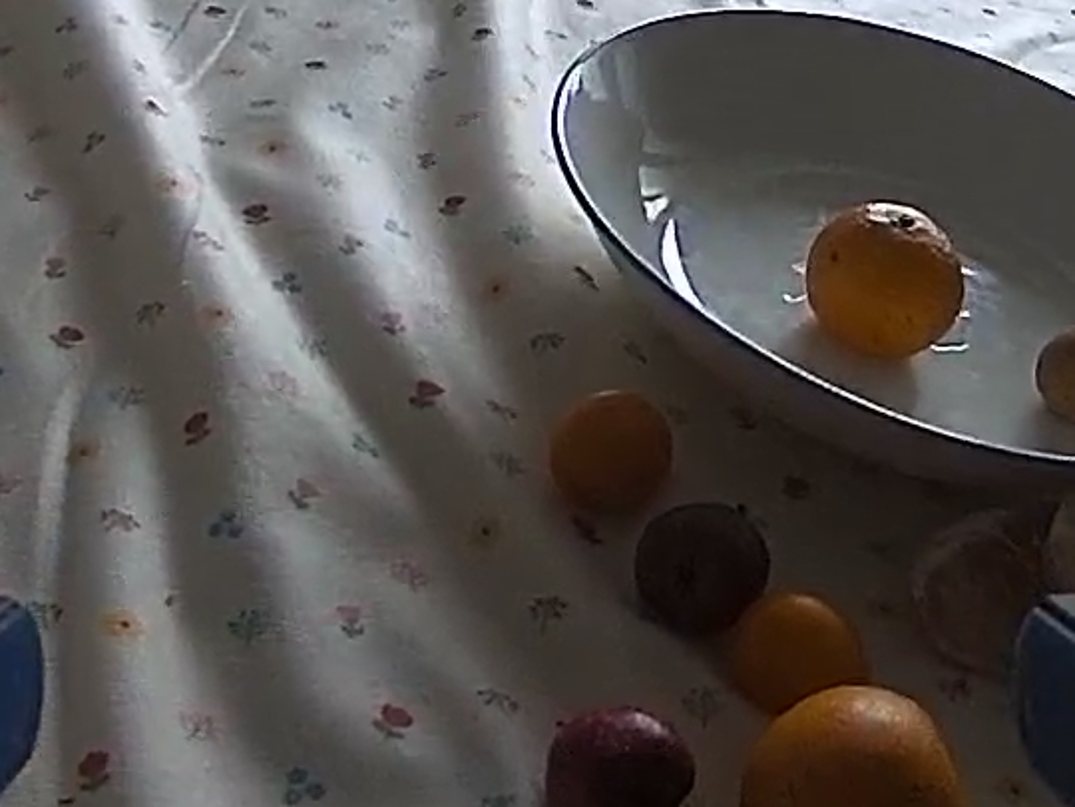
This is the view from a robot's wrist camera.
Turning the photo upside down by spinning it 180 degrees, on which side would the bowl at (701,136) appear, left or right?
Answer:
Left
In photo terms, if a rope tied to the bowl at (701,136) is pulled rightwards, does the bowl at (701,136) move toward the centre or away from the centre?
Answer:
Away from the centre
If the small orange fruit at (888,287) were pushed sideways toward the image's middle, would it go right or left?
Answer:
Left
